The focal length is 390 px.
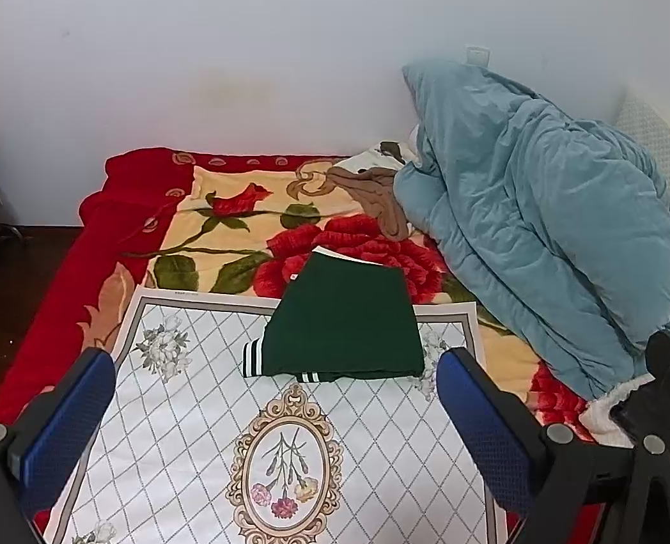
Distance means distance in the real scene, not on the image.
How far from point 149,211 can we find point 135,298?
0.973ft

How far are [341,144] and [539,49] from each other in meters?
0.691

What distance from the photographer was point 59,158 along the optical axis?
114.6 cm

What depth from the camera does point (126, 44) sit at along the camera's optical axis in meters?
0.875

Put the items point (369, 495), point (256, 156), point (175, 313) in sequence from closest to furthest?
point (369, 495)
point (175, 313)
point (256, 156)

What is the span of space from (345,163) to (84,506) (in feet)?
3.436

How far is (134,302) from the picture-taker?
2.565ft

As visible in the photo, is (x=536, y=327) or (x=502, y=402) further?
(x=536, y=327)

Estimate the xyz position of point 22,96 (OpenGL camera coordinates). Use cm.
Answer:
(-106.5, 59.2, -94.1)

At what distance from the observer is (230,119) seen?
1.083 m

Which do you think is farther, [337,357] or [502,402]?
[337,357]

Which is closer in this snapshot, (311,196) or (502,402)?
(502,402)

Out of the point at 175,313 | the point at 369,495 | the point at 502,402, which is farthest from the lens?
the point at 175,313

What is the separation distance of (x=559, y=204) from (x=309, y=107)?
73.4cm

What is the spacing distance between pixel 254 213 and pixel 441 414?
66.6 cm

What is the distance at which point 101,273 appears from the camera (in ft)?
2.658

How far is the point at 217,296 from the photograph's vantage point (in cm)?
81.3

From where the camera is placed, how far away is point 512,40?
895mm

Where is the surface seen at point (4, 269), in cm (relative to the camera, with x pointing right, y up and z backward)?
(-138.8, -2.9, -124.3)

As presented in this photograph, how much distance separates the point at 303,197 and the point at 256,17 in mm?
509

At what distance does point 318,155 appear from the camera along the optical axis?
1179mm

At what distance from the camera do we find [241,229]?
0.954m

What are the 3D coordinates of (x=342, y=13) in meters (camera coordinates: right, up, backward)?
(0.043, 0.659, -0.862)
